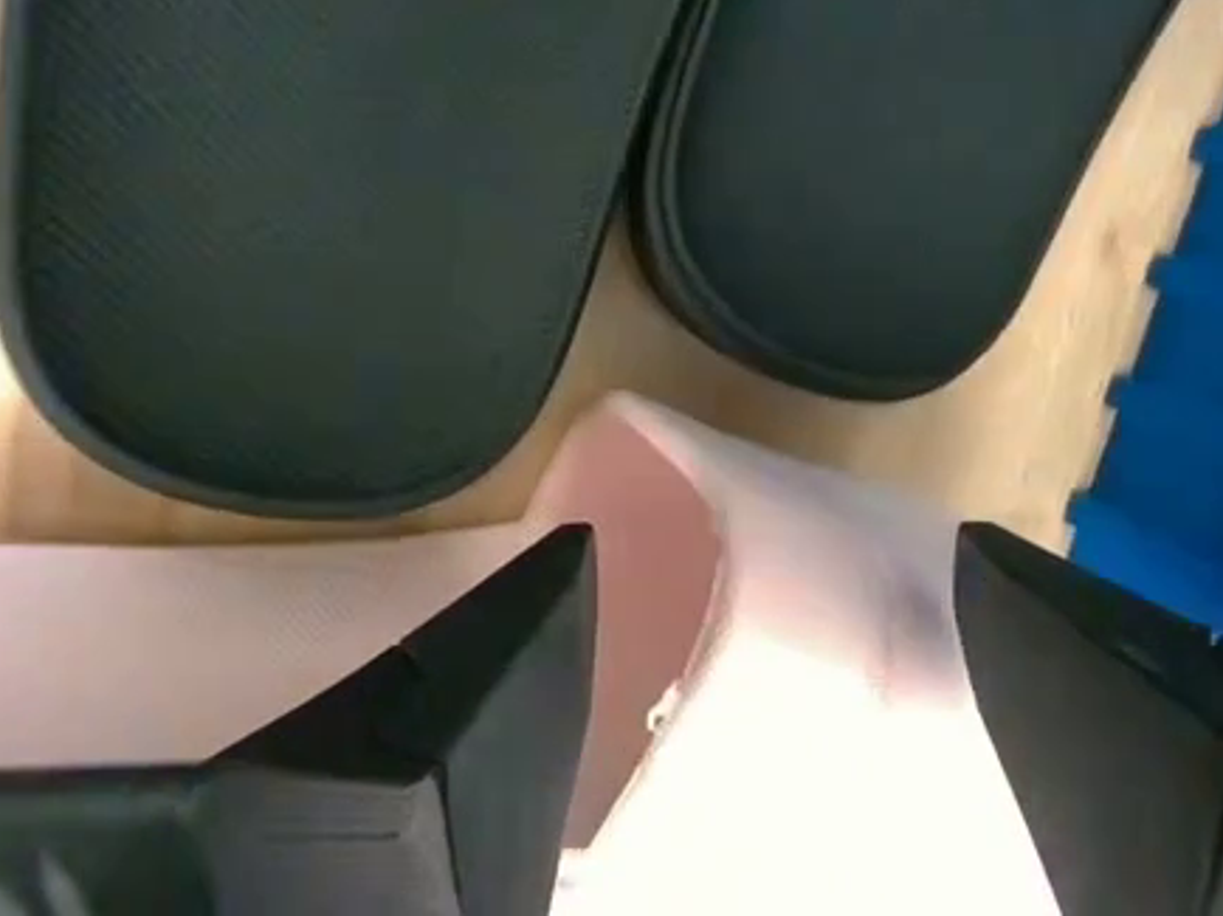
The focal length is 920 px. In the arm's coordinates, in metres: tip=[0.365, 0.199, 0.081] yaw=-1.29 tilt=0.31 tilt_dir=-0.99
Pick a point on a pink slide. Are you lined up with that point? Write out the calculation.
Pink slide: pixel (773, 579)
Going straight down, the gripper lands at: (798, 559)
Offset right in the image ≈ -0.003 m
Offset up in the image ≈ -0.001 m
Image right, in the arm's axes = (cos(yaw), sin(yaw)) = (cos(-1.29), sin(-1.29)) = (0.277, -0.961)
Image up, in the arm's axes = (-sin(yaw), cos(yaw)) = (0.961, 0.277)
Move = offset right * image right + offset up * image up = -0.003 * (0.277, -0.961) + (-0.001) * (0.961, 0.277) = (-0.002, 0.003) m
Goal = tip + move = (0.365, 0.199) + (-0.002, 0.003) = (0.363, 0.202) m
Length of the move = sqrt((-0.002)^2 + 0.003^2) = 0.004 m
Lined up (within 0.02 m)? 0.004 < 0.02, so yes
